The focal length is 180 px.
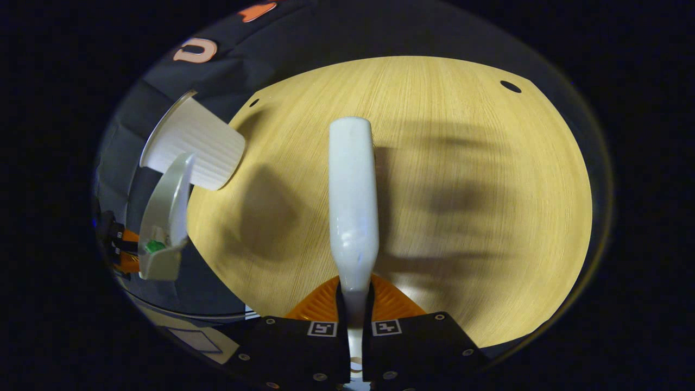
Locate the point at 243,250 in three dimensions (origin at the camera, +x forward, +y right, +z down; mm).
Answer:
(222, -160, 87)

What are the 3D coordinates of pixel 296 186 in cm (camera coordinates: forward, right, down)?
(21.3, -6.6, -1.9)

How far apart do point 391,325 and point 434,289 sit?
0.081m

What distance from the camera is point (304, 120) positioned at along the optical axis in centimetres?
25.5

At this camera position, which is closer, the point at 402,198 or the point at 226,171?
the point at 402,198

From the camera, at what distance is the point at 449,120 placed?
0.531 feet

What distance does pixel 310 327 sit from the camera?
6.1 cm

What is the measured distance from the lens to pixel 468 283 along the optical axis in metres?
0.109

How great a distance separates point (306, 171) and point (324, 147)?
4.3 centimetres

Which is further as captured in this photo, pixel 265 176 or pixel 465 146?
pixel 265 176

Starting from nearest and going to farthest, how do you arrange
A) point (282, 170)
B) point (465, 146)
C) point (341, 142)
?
point (341, 142), point (465, 146), point (282, 170)

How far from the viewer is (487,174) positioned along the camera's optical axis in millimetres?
130

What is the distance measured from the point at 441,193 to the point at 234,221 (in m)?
0.303

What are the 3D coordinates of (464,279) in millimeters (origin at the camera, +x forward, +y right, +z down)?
(112, 102, 80)

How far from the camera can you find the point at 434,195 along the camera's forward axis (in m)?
0.147

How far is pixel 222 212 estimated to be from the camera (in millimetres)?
275

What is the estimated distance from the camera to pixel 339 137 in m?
0.107

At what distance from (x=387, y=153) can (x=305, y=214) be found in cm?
12.0

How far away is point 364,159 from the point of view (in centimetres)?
10.4

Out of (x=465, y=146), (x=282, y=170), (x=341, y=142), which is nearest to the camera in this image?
(x=341, y=142)

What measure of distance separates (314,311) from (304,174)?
0.583 feet

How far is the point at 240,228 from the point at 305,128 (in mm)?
208

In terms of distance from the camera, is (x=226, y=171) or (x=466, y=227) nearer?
(x=466, y=227)
